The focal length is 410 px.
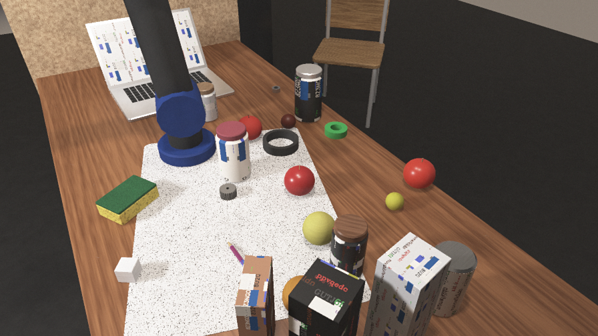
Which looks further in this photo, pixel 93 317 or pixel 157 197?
pixel 157 197

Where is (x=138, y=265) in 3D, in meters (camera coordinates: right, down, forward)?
(-0.291, 0.176, 0.740)

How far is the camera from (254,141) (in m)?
1.105

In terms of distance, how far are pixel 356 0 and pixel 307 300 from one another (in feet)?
8.509

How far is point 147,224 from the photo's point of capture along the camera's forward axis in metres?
0.851

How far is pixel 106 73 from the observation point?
1310 millimetres

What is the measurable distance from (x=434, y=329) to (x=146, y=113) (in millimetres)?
952

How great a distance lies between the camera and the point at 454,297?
648 millimetres

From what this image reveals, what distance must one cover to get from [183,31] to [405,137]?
174.3 cm

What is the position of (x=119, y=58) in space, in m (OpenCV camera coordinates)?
(-0.583, -0.357, 1.326)

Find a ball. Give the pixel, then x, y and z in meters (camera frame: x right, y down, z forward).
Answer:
(318, 228), at (0.037, 0.114, 0.767)

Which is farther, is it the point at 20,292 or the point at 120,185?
the point at 20,292

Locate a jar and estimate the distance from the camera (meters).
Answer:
(233, 151), 0.902 meters

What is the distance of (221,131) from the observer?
35.29 inches

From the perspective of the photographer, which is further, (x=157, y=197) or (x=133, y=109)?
(x=133, y=109)

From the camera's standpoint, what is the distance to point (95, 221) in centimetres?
85.8

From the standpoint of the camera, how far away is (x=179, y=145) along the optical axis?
1003mm

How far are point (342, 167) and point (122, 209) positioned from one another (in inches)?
20.05

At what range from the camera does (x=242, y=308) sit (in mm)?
503
